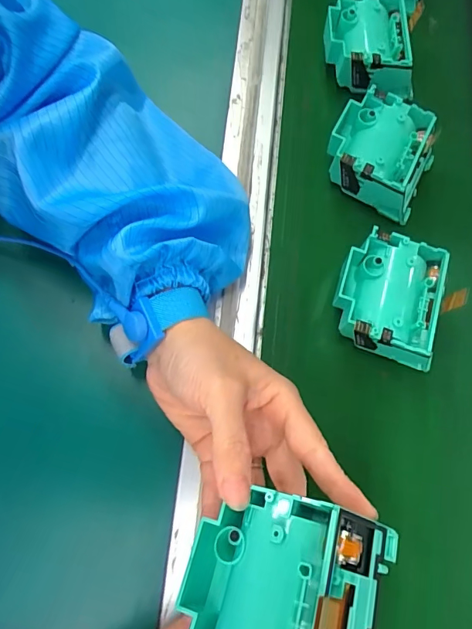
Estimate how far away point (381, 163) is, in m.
0.313
